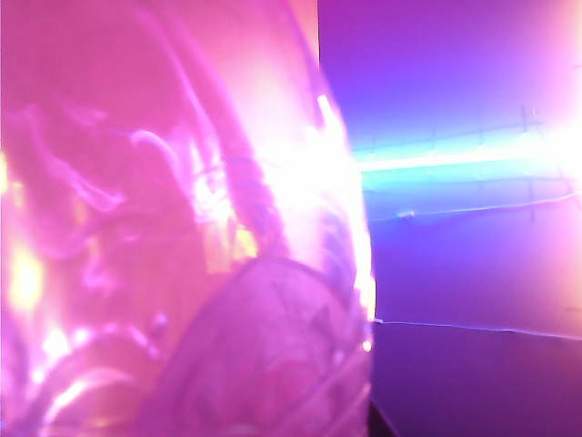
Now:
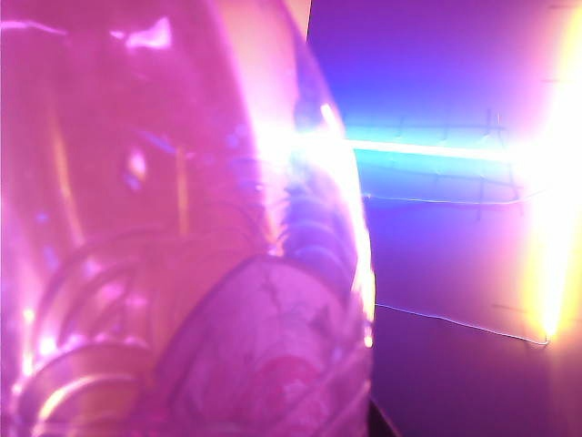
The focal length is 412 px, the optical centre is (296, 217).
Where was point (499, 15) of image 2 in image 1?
[514, 13]
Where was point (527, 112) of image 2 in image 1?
[563, 102]
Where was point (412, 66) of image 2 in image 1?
[433, 79]
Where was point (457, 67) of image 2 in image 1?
[481, 71]
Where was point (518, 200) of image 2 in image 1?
[572, 194]
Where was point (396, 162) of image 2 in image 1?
[434, 175]
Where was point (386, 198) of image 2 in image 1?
[429, 213]
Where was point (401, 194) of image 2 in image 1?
[445, 206]
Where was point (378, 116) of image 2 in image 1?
[408, 133]
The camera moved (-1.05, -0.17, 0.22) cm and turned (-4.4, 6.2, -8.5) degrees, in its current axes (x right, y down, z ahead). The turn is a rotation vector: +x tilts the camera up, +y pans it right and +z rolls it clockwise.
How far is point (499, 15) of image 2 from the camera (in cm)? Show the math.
Same point in image 1: (514, 13)
Lens distortion: small
Without the rotation = (514, 13) rotated by (4.4, -6.2, 8.5) degrees = (496, 16)
Parallax in x = 496 - 499 = -3 px, too small to triangulate
Depth: about 147.5 cm
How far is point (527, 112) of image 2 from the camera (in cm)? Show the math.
Same point in image 1: (563, 102)
Lens distortion: small
Without the rotation = (563, 102) rotated by (4.4, -6.2, 8.5) degrees = (524, 112)
Parallax in x = 524 - 527 = -3 px, too small to triangulate
Depth: about 147.0 cm
